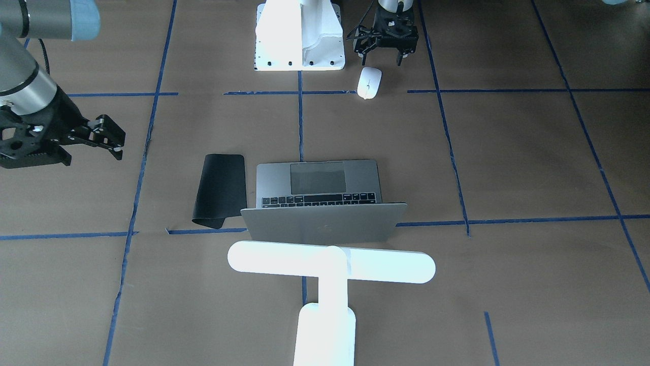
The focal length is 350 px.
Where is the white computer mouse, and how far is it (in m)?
(370, 78), 1.001 m
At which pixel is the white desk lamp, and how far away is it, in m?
(326, 331), 0.421 m
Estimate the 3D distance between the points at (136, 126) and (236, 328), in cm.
58.5
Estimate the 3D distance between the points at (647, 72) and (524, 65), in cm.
39.1
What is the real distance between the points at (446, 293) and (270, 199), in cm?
45.8
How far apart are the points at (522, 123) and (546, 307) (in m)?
0.497
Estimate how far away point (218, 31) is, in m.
1.074
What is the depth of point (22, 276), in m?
0.762
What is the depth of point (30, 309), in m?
0.735
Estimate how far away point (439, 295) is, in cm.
78.4
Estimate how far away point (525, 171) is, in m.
0.925
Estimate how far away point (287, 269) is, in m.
0.462
